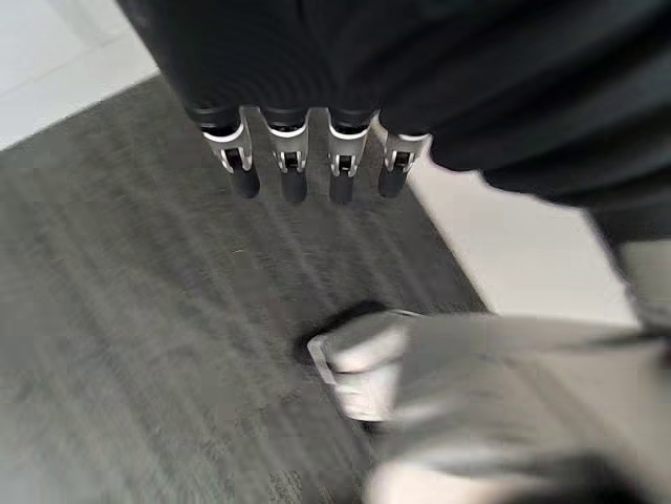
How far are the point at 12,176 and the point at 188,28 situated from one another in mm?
783

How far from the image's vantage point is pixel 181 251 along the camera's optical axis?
0.60 meters

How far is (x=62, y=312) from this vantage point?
57.6 cm

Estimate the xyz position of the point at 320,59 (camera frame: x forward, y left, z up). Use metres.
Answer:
(0.065, 0.005, 0.041)

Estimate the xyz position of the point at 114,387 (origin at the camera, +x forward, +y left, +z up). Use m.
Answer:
(0.576, 0.402, -0.205)

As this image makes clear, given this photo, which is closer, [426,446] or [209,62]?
[209,62]

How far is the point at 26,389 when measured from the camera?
564 millimetres

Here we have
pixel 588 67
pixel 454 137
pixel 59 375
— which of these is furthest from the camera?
pixel 59 375

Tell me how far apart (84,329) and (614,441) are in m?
0.72

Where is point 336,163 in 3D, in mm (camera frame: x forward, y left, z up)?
(169, 4, 55)

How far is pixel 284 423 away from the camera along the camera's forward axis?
0.59m

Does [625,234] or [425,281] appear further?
[425,281]

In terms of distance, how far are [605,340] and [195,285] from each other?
607 millimetres

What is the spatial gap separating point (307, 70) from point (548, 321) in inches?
4.75

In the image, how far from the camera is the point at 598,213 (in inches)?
3.81

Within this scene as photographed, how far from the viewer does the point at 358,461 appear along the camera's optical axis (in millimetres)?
596

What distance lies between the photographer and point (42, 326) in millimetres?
572

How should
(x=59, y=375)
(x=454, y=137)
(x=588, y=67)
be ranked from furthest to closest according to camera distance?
(x=59, y=375) → (x=454, y=137) → (x=588, y=67)

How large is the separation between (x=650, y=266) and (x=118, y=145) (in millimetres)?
752

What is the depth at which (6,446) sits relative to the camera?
0.55 m

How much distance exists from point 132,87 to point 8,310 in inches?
17.94

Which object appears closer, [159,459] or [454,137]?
[454,137]

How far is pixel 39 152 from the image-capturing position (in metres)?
0.59
